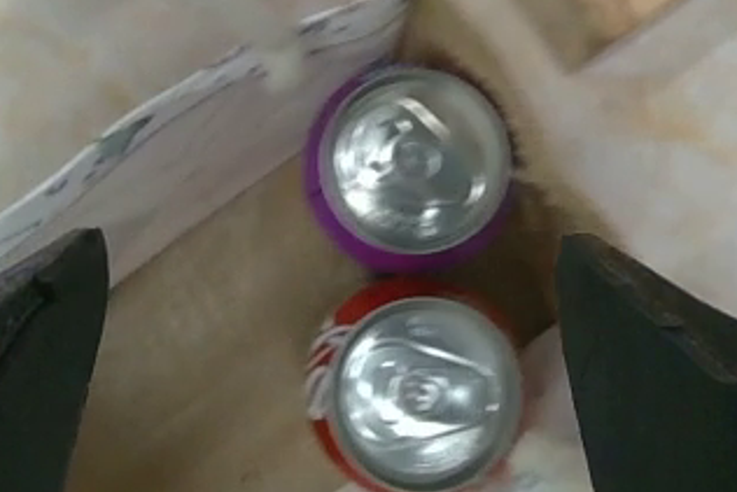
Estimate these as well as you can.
How much jaw opening does the purple can at x=411, y=159 require?
a: 6cm
b: 4cm
Answer: a
What's the depth to the red can at x=420, y=397?
a: 41cm
b: 25cm
Answer: b
Using depth, how far is the purple can at x=411, y=159 from the red can at x=420, y=397?
a: 7cm
b: 3cm
Answer: a
